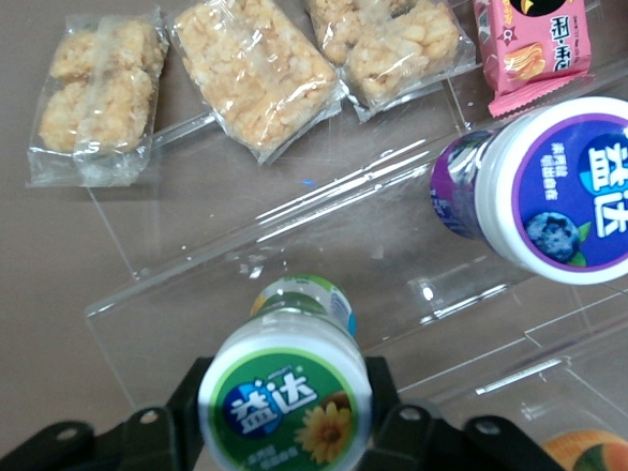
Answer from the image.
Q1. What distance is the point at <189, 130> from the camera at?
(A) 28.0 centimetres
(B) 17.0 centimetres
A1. (A) 28.0 centimetres

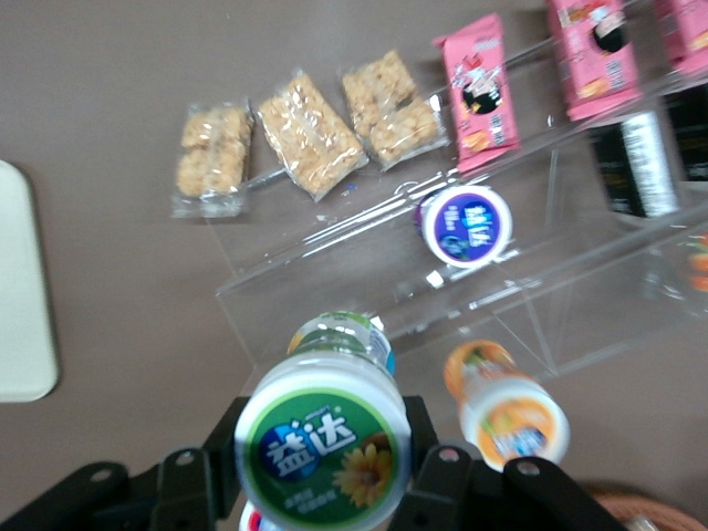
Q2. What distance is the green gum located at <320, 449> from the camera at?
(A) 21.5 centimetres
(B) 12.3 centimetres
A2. (B) 12.3 centimetres

